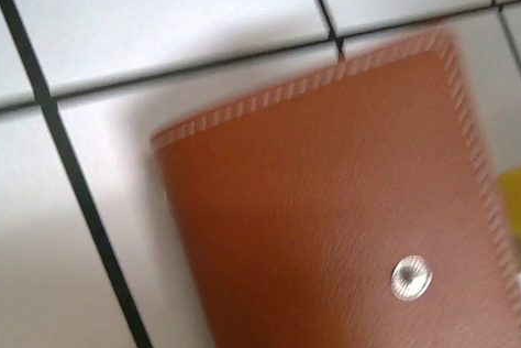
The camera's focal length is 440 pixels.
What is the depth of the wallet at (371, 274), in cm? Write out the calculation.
Actual span ≈ 7.6 cm
Edge pixels: (208, 324), (509, 233)
Apparent span = √((509 - 208)² + (324 - 233)²) = 314 px
Distance from the camera = focal length · actual span / apparent span = 440 · 7.6 / 314 = 10.6 cm
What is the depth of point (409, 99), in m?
0.100
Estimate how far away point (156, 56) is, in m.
0.123
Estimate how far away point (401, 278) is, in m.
0.103
